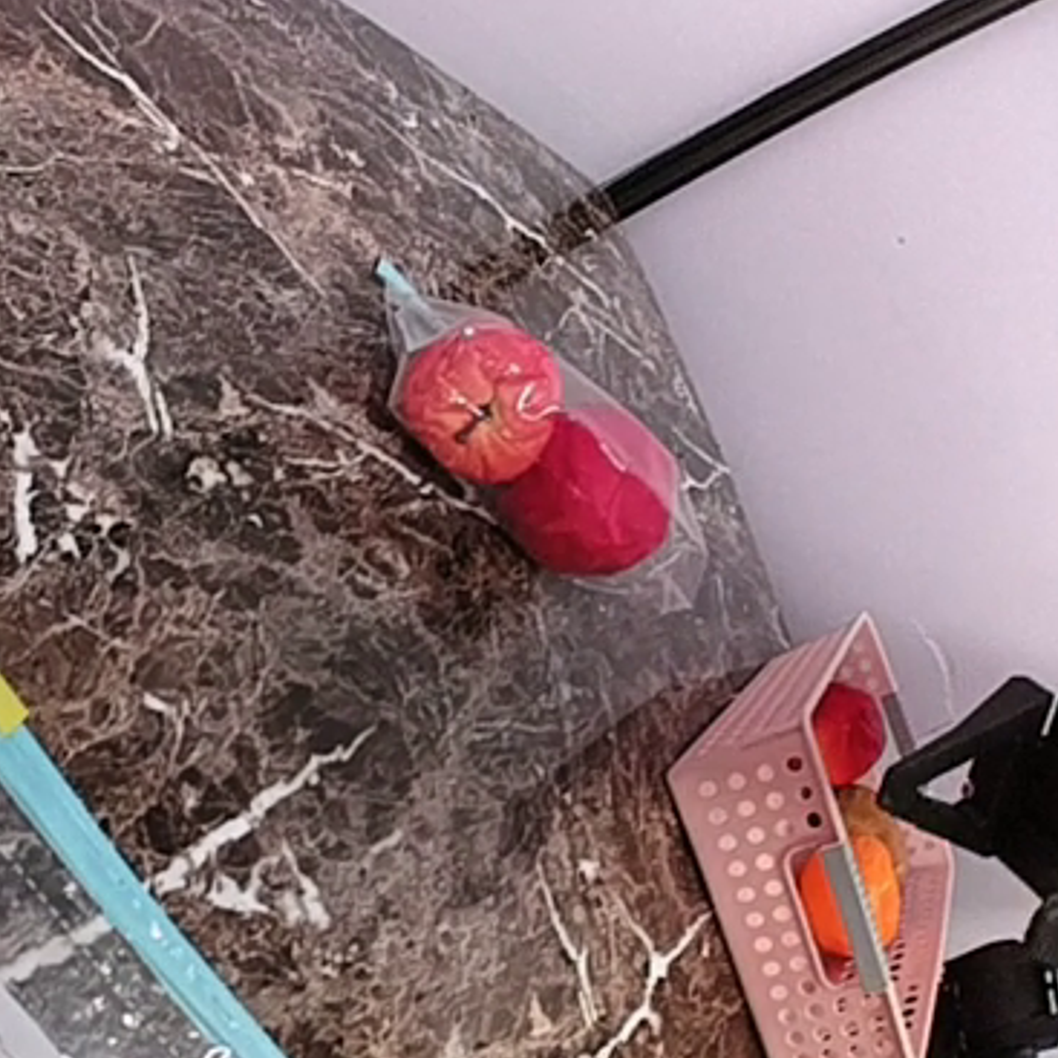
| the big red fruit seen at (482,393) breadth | 6.1 centimeters |
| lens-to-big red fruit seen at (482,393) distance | 36.7 centimeters |
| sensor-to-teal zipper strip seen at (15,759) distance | 21.9 centimeters |
